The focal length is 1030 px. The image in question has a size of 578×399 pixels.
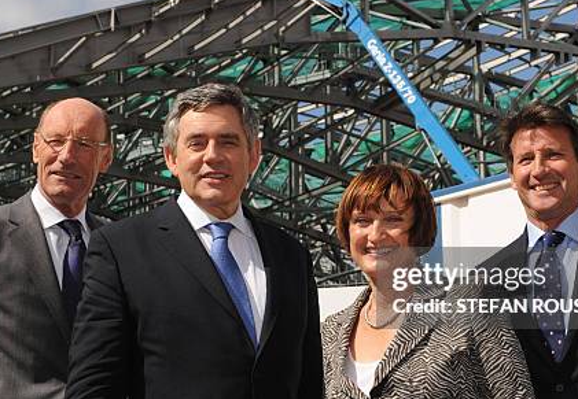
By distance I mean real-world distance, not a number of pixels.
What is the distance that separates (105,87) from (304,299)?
17908 mm

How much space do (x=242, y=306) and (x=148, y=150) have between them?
25.3 meters

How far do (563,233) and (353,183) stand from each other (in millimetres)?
729

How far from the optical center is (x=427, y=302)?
311cm

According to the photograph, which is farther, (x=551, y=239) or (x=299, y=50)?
(x=299, y=50)

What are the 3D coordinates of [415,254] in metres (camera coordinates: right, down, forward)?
(0.39, 0.17, 3.17)

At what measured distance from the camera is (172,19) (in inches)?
730

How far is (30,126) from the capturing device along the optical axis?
2294 centimetres

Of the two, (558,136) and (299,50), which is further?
(299,50)

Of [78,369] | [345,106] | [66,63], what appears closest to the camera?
[78,369]

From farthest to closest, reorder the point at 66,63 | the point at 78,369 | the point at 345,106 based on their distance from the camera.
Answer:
the point at 345,106 → the point at 66,63 → the point at 78,369

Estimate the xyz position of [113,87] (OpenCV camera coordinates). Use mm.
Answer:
(-3501, -2243, 20507)

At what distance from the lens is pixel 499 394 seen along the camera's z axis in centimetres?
294

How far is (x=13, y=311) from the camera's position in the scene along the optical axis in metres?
3.48

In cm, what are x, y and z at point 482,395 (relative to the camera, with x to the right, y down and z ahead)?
(56, 57, 299)

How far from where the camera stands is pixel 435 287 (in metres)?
3.18

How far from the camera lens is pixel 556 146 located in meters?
3.31

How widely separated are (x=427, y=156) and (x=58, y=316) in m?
25.1

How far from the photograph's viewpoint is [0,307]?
350 cm

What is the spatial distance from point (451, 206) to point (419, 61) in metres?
13.9

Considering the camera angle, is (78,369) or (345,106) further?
(345,106)

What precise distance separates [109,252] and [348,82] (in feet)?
63.9

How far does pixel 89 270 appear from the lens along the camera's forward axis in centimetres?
300
